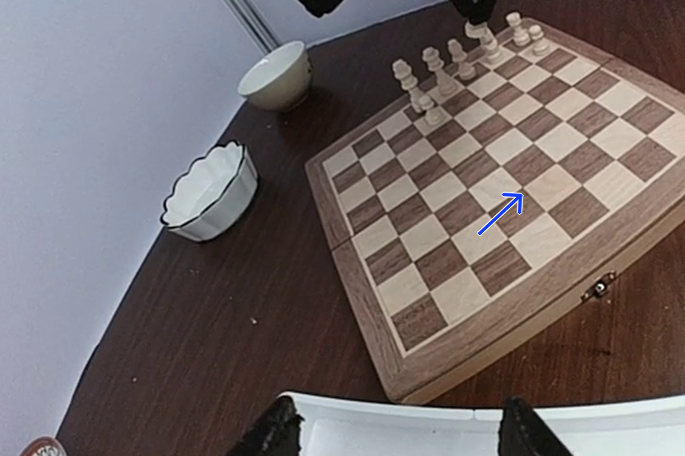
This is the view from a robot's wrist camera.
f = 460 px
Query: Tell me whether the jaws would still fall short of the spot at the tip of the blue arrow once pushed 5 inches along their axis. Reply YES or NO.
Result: YES
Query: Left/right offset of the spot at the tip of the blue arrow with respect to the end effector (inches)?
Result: 3.2 inches right
